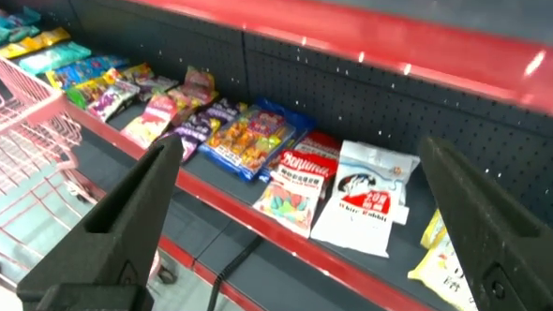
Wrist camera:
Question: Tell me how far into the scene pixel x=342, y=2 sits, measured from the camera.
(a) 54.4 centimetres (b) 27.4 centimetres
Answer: b

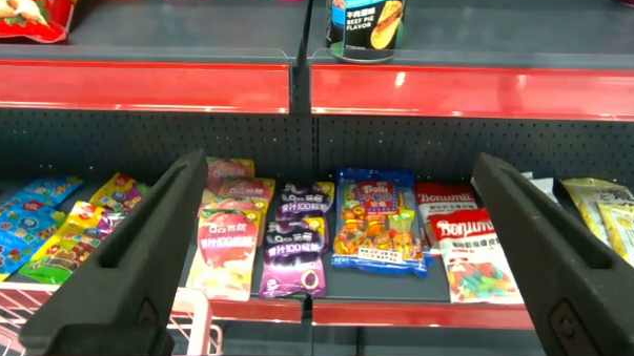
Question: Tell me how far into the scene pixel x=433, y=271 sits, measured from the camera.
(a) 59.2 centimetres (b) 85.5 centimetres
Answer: a

